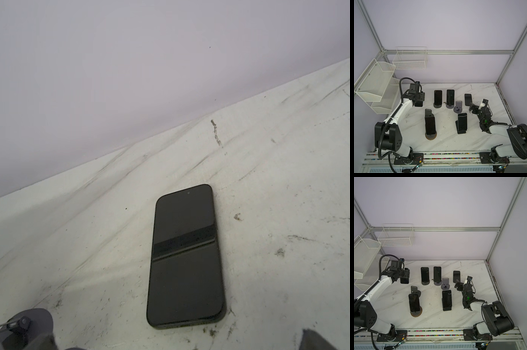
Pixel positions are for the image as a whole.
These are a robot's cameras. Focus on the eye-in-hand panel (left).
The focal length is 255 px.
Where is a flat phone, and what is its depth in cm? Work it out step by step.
Pixel: (184, 259)
Edges: (150, 260), (220, 252)
Apparent size = √((220 − 150)² + (260 − 252)²) = 70 px
True size ≈ 7.3 cm
Distance from the camera = focal length × true size / apparent size = 255 × 7.3 / 70 = 26.6 cm
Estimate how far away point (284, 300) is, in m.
0.20
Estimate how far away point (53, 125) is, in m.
0.46
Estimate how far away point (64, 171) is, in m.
0.48
